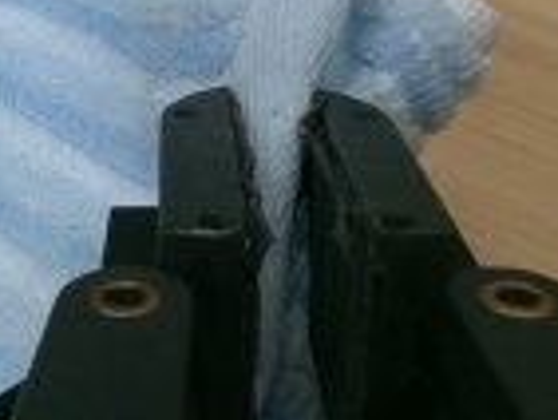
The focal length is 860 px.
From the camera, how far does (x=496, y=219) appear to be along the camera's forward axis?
17.2 centimetres

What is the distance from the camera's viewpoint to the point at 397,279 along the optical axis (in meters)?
0.075

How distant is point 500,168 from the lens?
177 millimetres

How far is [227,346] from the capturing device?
0.252 feet
